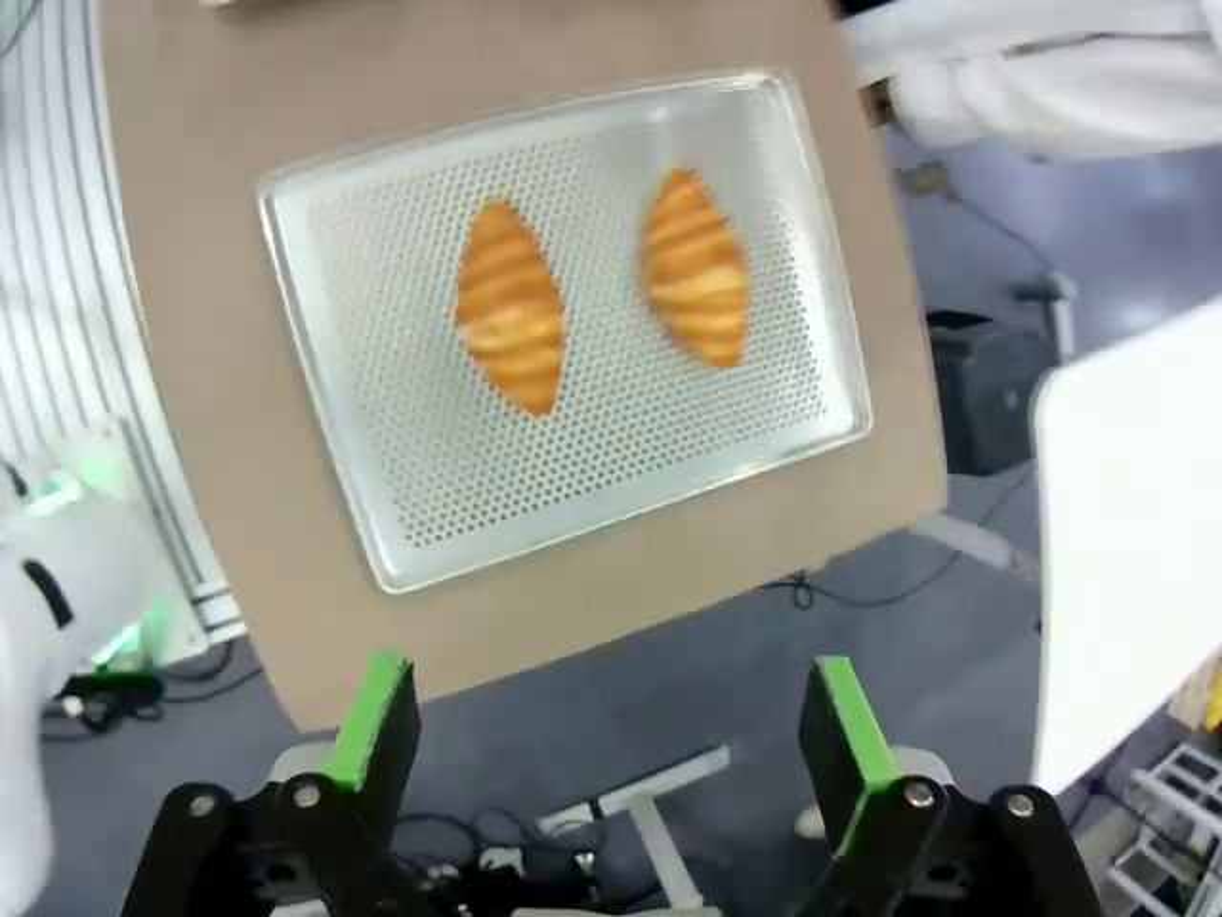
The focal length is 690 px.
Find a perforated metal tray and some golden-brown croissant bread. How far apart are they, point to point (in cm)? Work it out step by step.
Perforated metal tray: pixel (461, 482), depth: about 48.3 cm
Golden-brown croissant bread: pixel (510, 310), depth: about 42.4 cm
Difference across the image: about 11.7 cm
Depth difference = 48.3 - 42.4 = 5.9 cm
Total distance = sqrt(difference across the image^2 + depth difference^2) = sqrt(11.7^2 + 5.9^2) = 13.1 cm
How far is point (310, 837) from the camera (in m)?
0.08
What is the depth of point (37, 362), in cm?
49.1
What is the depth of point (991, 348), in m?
1.14
